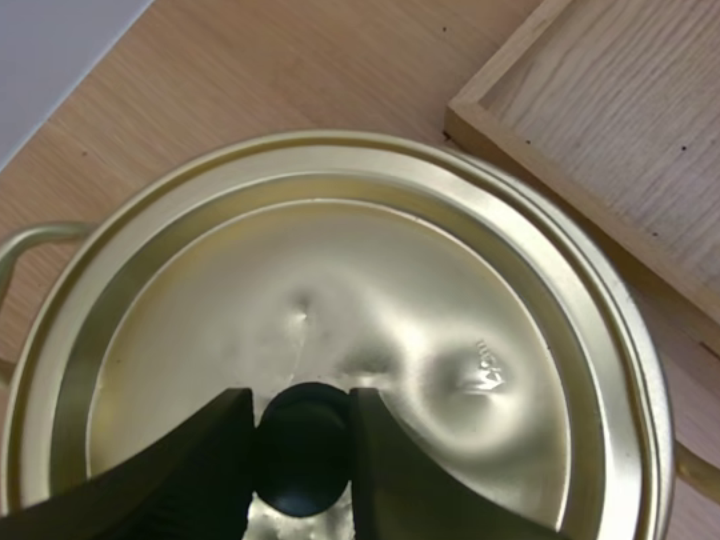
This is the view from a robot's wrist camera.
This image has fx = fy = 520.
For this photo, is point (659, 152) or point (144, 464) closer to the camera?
point (144, 464)
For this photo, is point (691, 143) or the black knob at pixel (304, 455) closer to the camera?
black knob at pixel (304, 455)
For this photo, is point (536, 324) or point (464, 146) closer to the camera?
point (536, 324)
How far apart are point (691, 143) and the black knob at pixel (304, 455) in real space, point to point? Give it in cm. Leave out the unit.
18.7
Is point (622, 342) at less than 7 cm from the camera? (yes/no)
No
